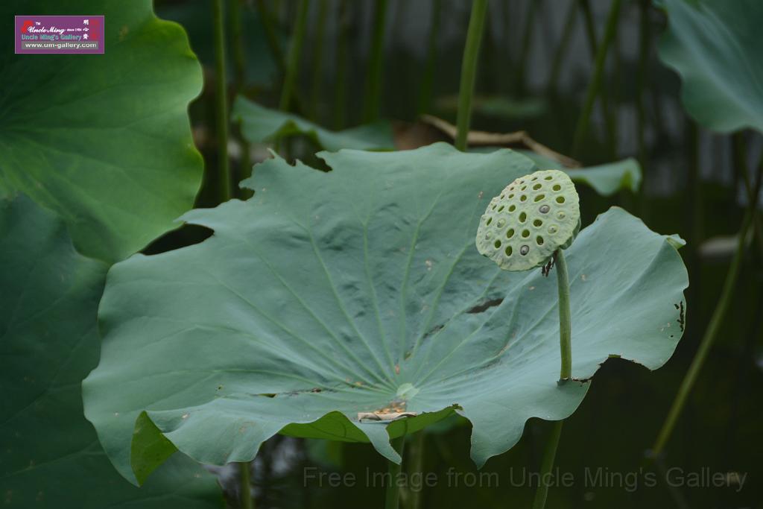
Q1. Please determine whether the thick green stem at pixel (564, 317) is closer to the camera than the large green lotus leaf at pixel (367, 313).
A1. Yes.

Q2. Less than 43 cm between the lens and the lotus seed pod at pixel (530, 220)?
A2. No.

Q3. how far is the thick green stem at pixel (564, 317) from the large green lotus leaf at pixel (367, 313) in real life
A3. Approx. 274 mm.

